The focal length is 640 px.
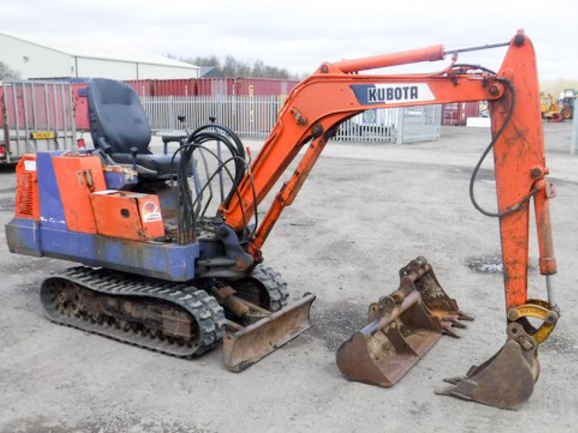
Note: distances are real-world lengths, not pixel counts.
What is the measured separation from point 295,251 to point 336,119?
11.8ft

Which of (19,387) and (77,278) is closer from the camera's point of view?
(19,387)

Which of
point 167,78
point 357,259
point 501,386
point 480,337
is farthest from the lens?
point 167,78

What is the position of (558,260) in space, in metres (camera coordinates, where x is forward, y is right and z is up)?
(8.07, 3.41, -0.55)

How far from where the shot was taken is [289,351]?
514 cm

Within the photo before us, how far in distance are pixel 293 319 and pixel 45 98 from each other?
11.8 meters

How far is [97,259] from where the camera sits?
5510 millimetres

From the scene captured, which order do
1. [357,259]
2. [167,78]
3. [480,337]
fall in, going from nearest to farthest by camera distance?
[480,337] < [357,259] < [167,78]

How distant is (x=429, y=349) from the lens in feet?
16.9

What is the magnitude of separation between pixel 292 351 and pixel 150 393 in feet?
4.08

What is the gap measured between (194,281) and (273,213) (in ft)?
3.28

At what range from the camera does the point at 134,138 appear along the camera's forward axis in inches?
239

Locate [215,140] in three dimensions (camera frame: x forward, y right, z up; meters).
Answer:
(5.24, -0.61, 0.63)

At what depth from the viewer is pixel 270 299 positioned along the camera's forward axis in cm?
569

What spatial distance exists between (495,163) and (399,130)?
797 inches

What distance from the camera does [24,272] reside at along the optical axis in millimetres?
7243

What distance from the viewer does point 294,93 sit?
5043 millimetres

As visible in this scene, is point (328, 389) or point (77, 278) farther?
point (77, 278)

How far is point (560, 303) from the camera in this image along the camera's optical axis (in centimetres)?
636

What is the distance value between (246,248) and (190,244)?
1.71ft

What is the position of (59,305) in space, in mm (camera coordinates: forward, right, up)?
(5870, -2117, -824)

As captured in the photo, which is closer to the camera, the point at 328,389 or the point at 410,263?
the point at 328,389

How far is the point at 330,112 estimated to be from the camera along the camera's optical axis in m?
4.93
